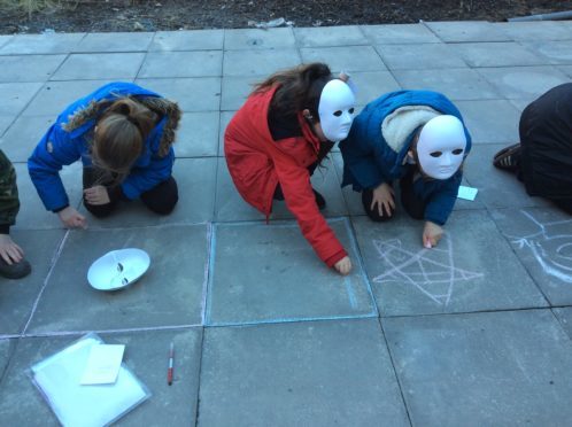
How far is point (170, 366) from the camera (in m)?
2.15
